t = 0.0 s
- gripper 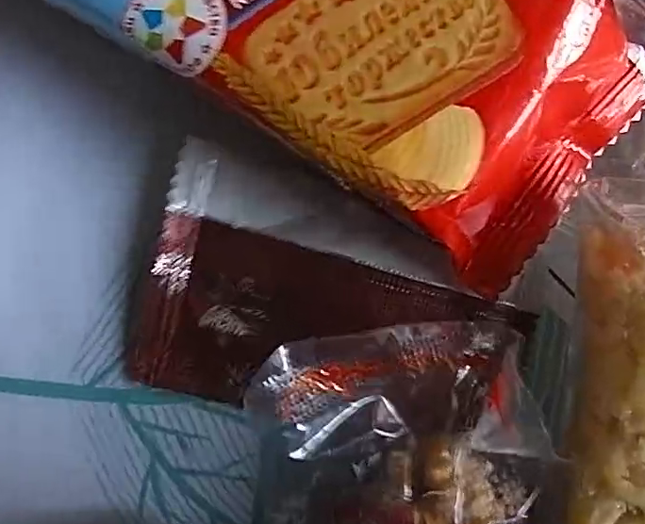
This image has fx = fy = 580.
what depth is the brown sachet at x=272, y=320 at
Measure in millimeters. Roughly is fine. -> Roughly 117 mm
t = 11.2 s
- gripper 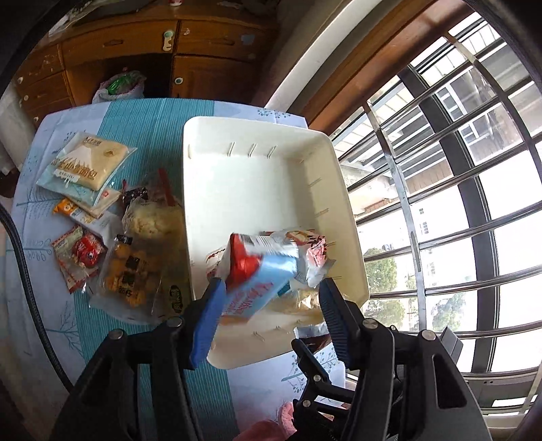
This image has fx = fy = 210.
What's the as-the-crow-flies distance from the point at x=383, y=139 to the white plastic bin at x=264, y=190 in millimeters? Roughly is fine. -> Roughly 398 mm
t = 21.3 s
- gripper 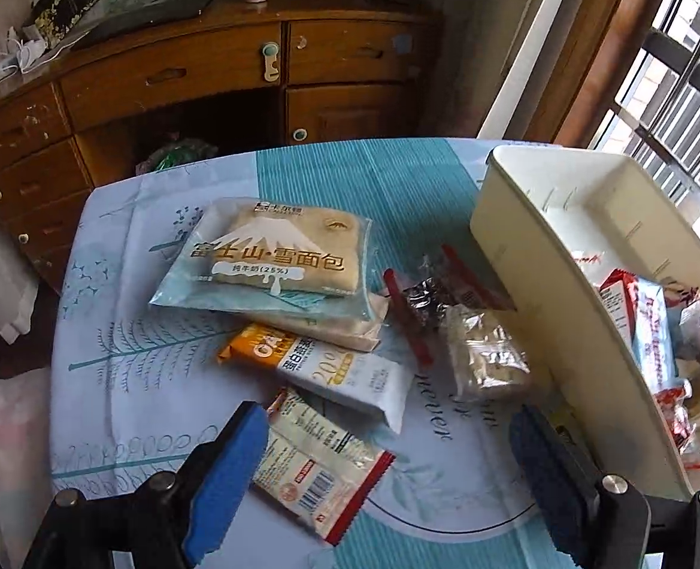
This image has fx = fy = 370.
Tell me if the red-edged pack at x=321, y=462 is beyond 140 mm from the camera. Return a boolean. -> True
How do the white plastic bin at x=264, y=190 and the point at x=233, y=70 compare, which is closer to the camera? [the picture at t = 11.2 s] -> The white plastic bin at x=264, y=190
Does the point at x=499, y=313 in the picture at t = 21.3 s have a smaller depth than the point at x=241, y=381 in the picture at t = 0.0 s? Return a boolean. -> False
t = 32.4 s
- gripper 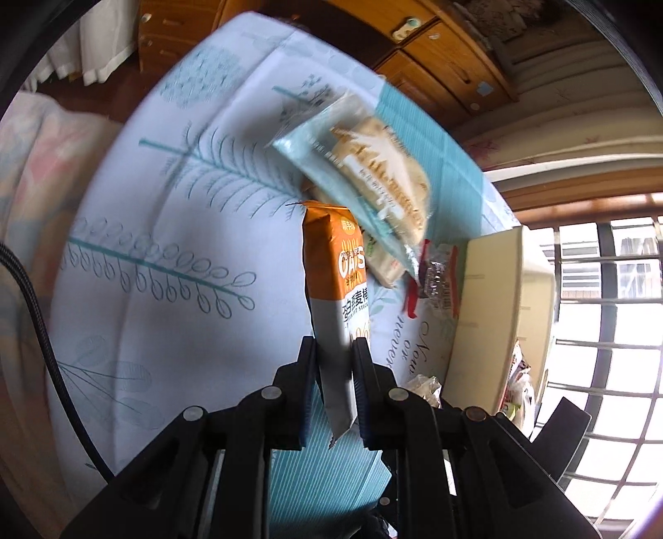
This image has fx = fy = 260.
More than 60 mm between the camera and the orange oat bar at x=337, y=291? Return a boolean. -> True
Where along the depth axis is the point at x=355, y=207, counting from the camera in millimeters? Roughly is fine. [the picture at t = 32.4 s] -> Roughly 176 mm
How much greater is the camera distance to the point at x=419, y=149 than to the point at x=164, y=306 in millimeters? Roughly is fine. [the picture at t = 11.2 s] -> Roughly 155 mm
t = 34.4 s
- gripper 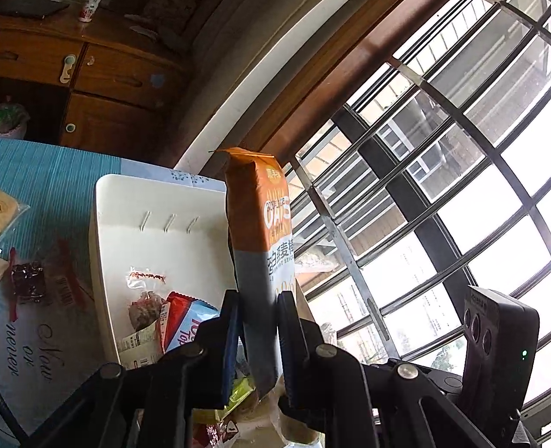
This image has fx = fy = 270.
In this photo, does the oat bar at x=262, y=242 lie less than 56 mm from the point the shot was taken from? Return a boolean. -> False
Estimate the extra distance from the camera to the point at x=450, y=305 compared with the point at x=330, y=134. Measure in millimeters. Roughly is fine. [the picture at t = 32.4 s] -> Roughly 123 mm
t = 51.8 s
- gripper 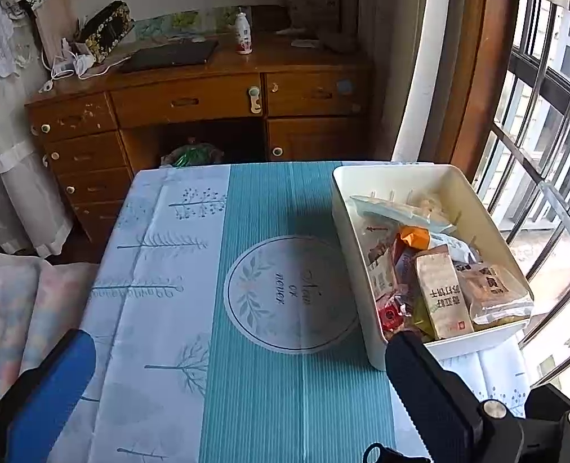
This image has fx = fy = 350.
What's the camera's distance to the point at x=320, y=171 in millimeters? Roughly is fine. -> Roughly 689 mm
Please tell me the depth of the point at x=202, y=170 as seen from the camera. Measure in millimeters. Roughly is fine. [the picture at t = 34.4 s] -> Roughly 792 mm
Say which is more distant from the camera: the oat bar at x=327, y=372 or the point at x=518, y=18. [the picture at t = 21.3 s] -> The point at x=518, y=18
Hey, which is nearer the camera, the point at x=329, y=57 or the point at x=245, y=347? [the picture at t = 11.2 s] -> The point at x=245, y=347
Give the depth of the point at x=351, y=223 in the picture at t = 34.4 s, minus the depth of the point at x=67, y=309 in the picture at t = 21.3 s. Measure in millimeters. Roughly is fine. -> 337 mm
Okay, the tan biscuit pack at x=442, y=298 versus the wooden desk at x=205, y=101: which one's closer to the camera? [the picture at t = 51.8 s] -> The tan biscuit pack
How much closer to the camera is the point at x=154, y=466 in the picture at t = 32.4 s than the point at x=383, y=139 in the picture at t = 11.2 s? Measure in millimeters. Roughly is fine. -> 439 mm
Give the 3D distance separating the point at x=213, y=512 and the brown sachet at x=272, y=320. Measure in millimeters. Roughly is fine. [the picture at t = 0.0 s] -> Roughly 43 mm
